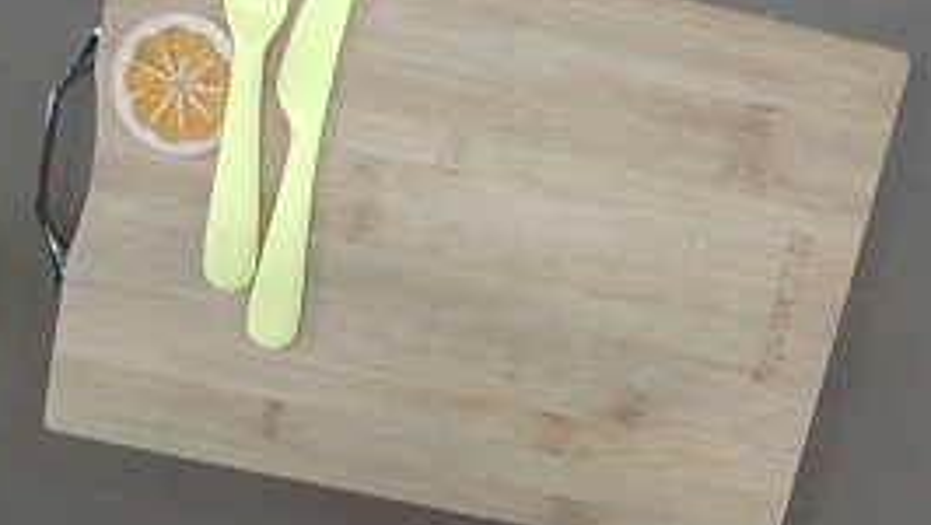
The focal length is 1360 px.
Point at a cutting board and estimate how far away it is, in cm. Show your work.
Position in the image: (596, 190)
Edge pixels: (95, 155), (843, 308)
Size in pixels = √((843 - 95)² + (308 - 155)²) = 763 px
Actual size ≈ 32.3 cm
Distance = focal length · actual size / size in pixels = 1360 · 32.3 / 763 = 57.6 cm
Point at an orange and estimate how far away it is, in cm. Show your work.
Position in the image: (176, 57)
Edge pixels: (162, 153), (177, 14)
Size in pixels = √((177 - 162)² + (153 - 14)²) = 140 px
Actual size ≈ 5.7 cm
Distance = focal length · actual size / size in pixels = 1360 · 5.7 / 140 = 55.4 cm
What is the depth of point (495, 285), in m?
0.580
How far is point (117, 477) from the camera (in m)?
0.604
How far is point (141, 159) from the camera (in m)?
0.560
